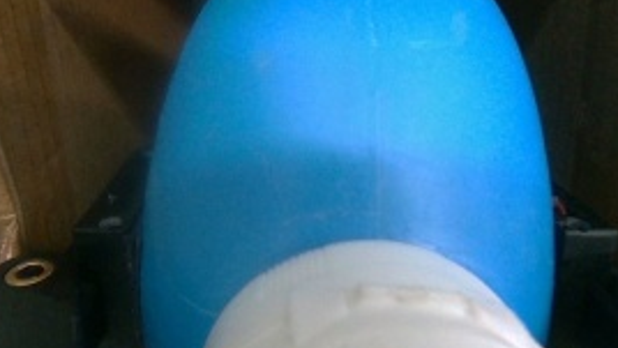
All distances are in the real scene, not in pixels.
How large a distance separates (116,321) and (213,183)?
0.03 m

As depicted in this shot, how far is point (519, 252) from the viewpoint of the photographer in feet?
0.24

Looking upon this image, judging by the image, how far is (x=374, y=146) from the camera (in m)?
0.07

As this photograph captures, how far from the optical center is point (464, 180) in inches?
2.79

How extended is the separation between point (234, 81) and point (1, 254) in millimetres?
45

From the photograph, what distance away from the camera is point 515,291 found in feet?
0.24

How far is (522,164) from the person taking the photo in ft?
0.25

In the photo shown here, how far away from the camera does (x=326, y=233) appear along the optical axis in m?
0.07

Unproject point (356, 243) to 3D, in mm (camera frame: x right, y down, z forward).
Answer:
(6, 9, 66)

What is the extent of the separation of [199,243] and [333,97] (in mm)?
28

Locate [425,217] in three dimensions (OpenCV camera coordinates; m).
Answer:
(0.015, 0.006, 0.069)

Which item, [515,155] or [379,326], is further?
[515,155]

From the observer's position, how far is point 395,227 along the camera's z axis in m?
0.07

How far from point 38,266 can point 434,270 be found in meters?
0.05

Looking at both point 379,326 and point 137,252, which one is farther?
point 137,252

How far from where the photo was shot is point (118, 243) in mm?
73

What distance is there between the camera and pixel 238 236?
6.9 centimetres

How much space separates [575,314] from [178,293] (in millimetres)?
60

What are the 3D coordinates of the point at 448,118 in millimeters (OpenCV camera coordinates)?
(19, -8, 71)

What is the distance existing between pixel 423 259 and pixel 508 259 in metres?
0.02
